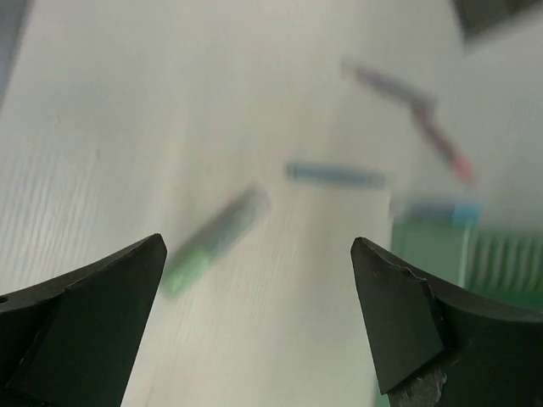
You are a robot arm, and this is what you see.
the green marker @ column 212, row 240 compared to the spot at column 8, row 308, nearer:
spot at column 8, row 308
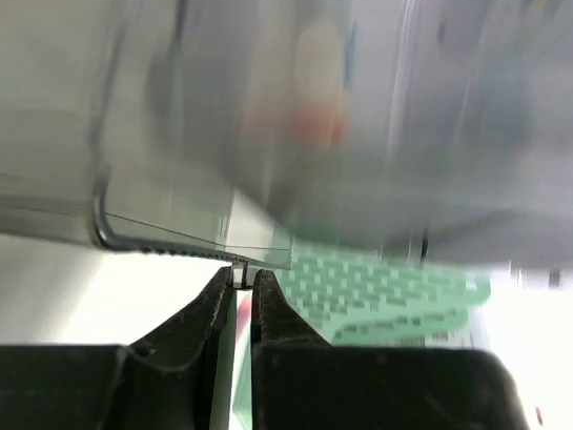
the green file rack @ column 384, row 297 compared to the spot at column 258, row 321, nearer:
spot at column 258, row 321
